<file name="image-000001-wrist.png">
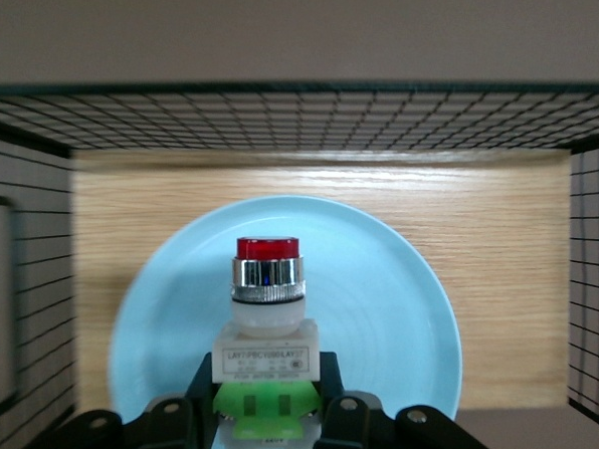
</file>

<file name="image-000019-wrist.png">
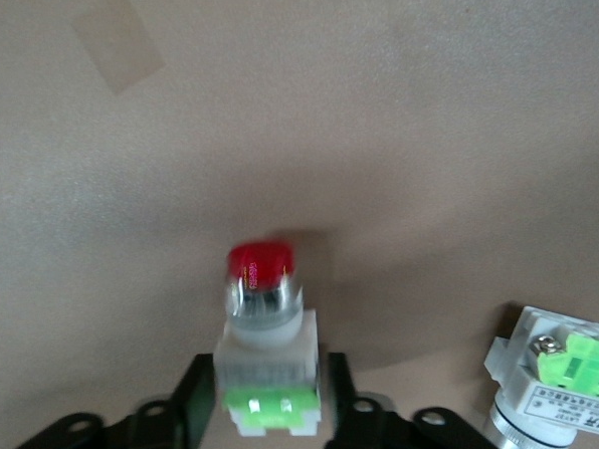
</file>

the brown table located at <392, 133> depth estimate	0.142 m
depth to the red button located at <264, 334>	0.141 m
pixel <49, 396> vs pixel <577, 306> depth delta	0.025 m
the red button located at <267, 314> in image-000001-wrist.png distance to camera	0.128 m
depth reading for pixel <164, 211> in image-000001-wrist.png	0.214 m
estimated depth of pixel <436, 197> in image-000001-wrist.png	0.221 m
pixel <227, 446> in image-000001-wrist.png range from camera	0.126 m
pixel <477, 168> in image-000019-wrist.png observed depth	0.144 m
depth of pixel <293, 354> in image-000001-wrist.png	0.130 m
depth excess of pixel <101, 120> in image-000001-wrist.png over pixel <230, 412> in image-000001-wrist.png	0.040 m
